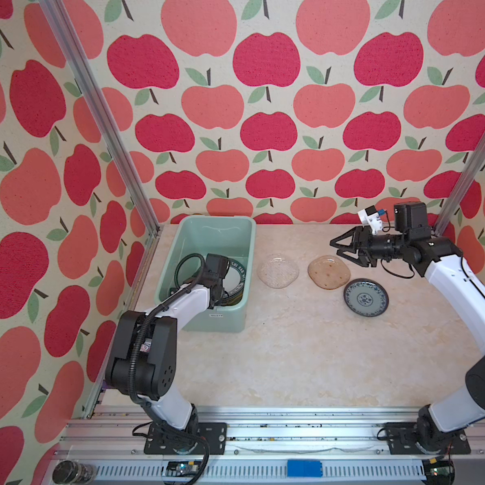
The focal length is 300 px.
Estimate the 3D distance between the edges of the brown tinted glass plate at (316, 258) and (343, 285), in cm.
14.0
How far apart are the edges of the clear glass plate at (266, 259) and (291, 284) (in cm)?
13.6
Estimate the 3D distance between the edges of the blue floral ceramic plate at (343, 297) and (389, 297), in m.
0.155
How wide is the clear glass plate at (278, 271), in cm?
14.4
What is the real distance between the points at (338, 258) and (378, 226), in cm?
38.8
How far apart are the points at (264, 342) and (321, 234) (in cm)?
50.8
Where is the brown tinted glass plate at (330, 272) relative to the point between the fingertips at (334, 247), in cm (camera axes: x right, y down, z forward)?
4.5, 8.3, 32.4
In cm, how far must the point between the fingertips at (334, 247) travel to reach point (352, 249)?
8.4
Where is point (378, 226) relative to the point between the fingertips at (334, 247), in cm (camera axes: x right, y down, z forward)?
10.4, -5.3, -3.2
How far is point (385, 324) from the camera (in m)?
0.961
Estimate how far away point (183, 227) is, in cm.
98.7
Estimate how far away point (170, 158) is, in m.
1.038
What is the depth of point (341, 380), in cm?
84.7
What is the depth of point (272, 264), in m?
1.116
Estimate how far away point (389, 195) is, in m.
1.167
